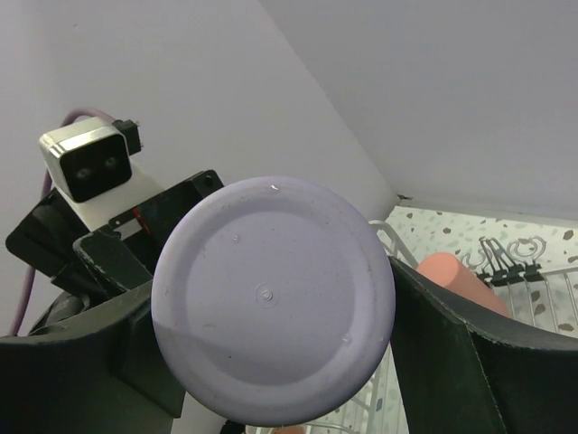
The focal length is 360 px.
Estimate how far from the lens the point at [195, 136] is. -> 0.654 metres
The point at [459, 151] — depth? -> 0.643 metres
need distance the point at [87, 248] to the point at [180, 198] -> 0.071 metres
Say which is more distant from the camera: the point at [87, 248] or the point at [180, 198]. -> the point at [180, 198]
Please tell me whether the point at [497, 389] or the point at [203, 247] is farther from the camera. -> the point at [203, 247]
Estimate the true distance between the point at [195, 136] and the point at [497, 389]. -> 0.659 metres
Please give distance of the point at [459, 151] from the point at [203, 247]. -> 0.650 metres
